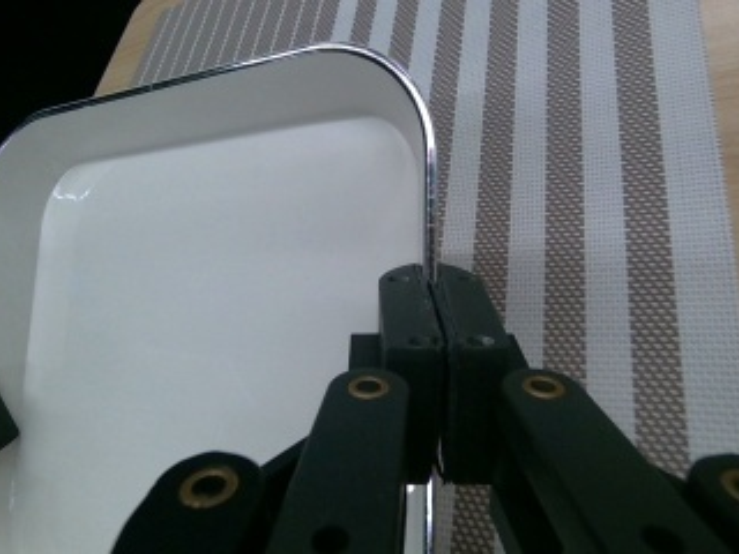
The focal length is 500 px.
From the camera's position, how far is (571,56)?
17.7 centimetres

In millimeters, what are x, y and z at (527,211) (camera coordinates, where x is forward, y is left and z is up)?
(160, -51, 21)

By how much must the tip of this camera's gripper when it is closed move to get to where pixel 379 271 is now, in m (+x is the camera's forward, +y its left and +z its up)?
(0.001, 0.010, 0.008)

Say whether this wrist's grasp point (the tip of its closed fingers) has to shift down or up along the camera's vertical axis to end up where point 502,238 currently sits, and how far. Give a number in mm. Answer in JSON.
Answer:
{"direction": "up", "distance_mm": 19}

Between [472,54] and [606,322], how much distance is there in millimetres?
121

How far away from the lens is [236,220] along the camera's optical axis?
0.143 meters

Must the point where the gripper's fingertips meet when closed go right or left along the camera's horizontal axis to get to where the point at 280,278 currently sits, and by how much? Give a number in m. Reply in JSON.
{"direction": "left", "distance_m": 0.035}

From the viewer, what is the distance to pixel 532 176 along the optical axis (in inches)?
6.46

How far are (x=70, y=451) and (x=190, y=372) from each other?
4.7 centimetres

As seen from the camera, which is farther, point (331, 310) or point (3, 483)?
point (3, 483)

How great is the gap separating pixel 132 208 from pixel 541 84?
5.78 inches

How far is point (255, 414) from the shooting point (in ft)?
0.388

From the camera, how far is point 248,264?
135 millimetres

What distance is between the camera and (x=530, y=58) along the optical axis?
0.606 ft

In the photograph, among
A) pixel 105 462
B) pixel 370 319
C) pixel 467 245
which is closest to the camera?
pixel 370 319

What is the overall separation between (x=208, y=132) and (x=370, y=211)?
0.218 feet

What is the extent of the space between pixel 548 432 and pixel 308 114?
10.6cm

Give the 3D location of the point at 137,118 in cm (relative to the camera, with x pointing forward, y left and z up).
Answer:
(15.3, 7.0, 4.8)

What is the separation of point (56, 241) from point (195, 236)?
0.191ft

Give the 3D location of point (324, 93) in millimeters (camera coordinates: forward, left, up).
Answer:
(126, 11, 46)

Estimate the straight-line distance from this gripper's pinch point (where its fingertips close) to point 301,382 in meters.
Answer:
0.033

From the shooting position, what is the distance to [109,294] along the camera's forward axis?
159 millimetres

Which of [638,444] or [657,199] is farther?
[657,199]

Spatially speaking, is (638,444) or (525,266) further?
(525,266)

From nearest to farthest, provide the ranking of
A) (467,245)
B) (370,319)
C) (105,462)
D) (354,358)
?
(354,358)
(370,319)
(105,462)
(467,245)

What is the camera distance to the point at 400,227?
115 millimetres

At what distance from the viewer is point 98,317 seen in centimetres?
15.8
